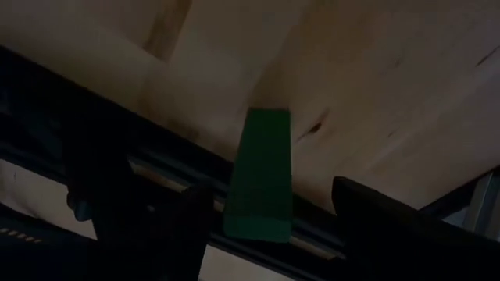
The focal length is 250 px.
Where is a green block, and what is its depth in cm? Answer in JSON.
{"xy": [258, 208], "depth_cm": 9.0}
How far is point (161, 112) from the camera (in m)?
0.154
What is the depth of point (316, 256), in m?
0.213
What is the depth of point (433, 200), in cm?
17.6
